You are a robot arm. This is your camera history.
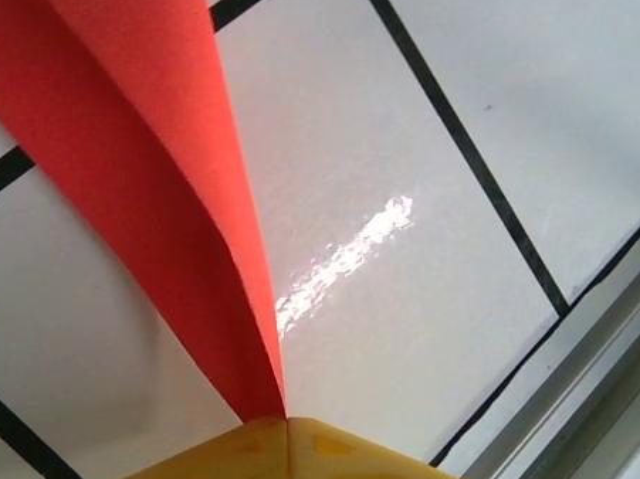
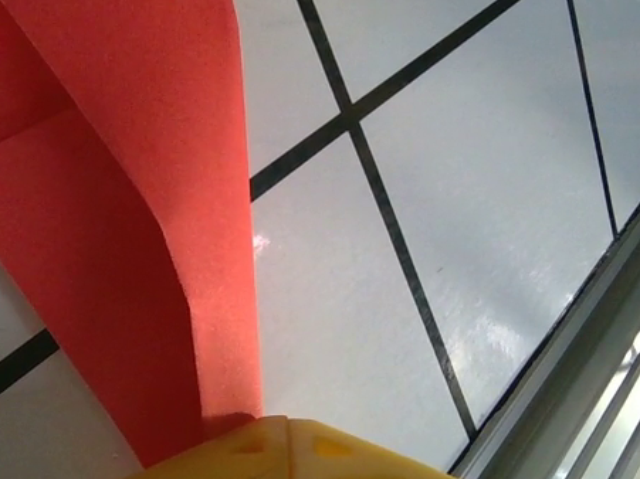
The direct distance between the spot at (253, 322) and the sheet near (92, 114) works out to 0.045 m.
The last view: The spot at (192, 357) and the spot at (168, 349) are 0.005 m apart.
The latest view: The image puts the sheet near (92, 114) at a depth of 0.079 m.
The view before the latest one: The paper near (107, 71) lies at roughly 0.084 m from the camera.
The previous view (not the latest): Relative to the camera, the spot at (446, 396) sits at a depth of 0.124 m.
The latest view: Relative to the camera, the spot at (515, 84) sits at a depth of 0.160 m.
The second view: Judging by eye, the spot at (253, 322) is 0.102 m from the camera.
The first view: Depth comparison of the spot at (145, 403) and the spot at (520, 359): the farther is the spot at (520, 359).
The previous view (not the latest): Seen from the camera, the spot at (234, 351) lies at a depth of 0.098 m.
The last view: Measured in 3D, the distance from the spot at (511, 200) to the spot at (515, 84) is 0.032 m.
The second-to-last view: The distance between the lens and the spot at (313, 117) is 0.106 m.
